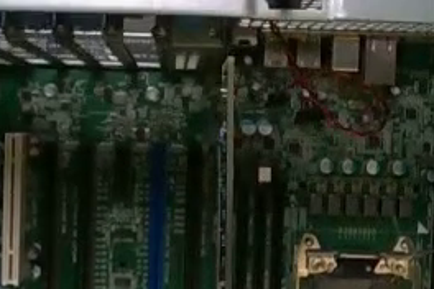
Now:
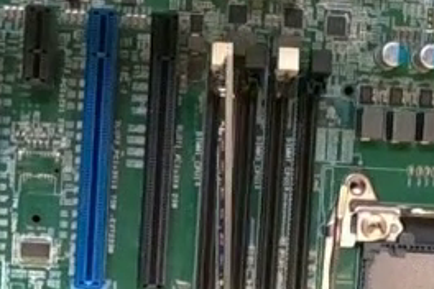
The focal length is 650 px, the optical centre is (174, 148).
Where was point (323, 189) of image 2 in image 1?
[289, 243]
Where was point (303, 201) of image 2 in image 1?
[277, 250]
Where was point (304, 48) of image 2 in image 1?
[275, 163]
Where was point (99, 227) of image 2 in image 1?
[160, 268]
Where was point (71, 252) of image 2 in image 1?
[144, 283]
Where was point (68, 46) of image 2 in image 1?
[138, 164]
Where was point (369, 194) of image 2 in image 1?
[316, 245]
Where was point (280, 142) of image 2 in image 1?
[263, 216]
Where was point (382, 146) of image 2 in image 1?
[323, 217]
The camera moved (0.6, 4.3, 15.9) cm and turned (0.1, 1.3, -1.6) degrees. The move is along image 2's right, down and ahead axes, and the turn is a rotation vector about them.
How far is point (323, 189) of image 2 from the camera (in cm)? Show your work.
Same point in image 1: (289, 243)
Lens distortion: small
Corrected for the turn = (289, 243) rotated by (-0.1, -1.3, 1.6) degrees = (271, 247)
Shift in y = 247 − 189 = 58 px
Pixels from centre = 247 − 148 = 99 px
Depth = (focal length × move down − pixels from centre × move ahead) ÷ shift = (650 × 4.3 − 99 × 15.9) ÷ 58 = (2795 − 1574.1) ÷ 58 = 1220.9 ÷ 58 = 21.1 cm
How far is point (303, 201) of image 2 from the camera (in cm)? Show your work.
Same point in image 1: (277, 250)
Lens distortion: small
Corrected for the turn = (277, 250) rotated by (-0.1, -1.3, 1.6) degrees = (259, 253)
Shift in y = 253 − 201 = 52 px
Pixels from centre = 253 − 148 = 105 px
Depth = (focal length × move down − pixels from centre × move ahead) ÷ shift = (650 × 4.3 − 105 × 15.9) ÷ 52 = (2795 − 1669.5) ÷ 52 = 1125.5 ÷ 52 = 21.6 cm
